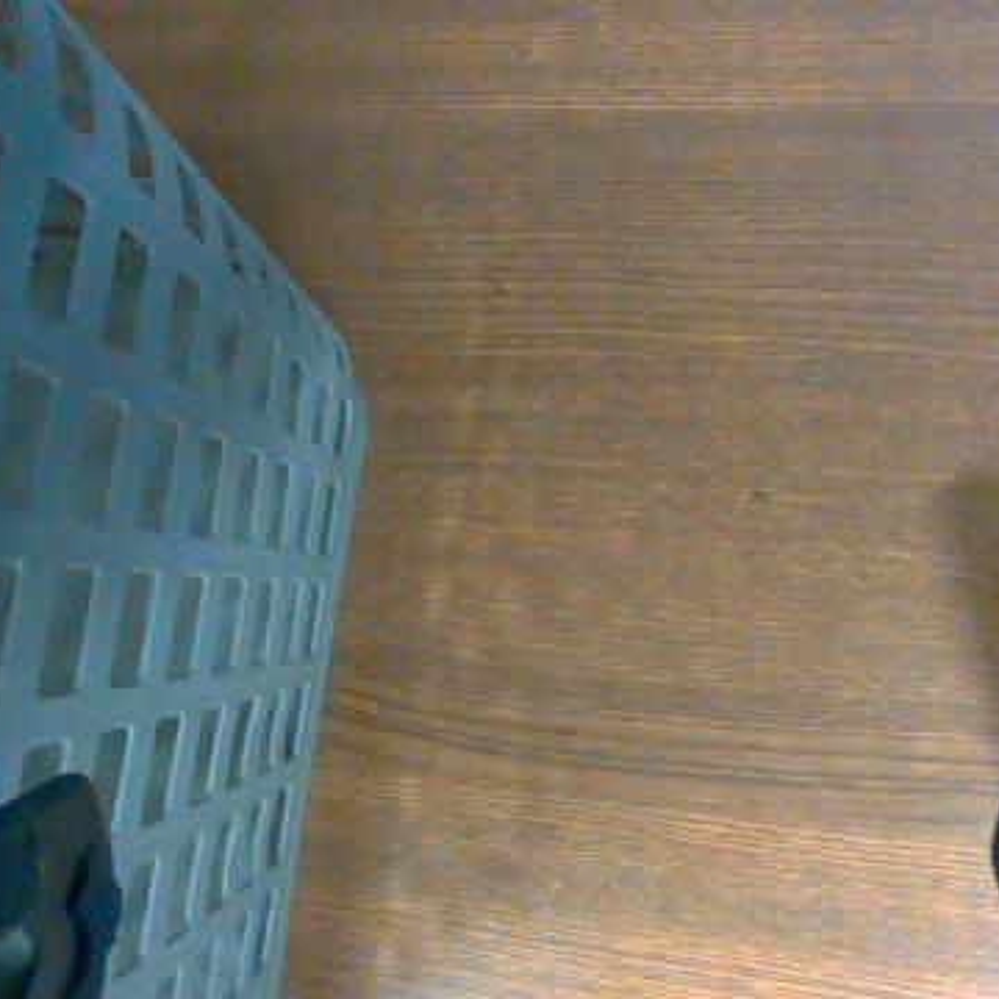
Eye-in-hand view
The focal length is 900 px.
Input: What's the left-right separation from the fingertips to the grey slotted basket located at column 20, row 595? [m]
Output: 0.102 m left
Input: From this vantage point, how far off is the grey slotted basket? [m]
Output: 0.170 m
